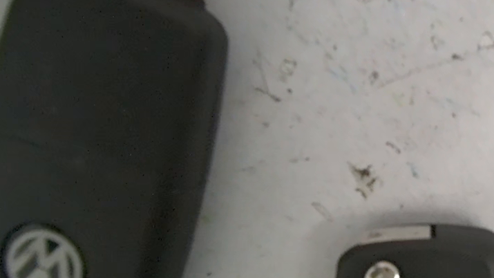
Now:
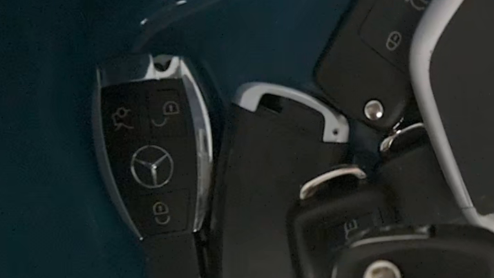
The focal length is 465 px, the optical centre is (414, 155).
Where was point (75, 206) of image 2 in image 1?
out of view
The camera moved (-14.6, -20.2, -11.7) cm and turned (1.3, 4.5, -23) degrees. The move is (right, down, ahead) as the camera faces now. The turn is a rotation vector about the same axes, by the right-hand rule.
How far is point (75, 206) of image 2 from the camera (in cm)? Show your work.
In image 1: out of view, so can't triangulate
Depth: about 13.6 cm
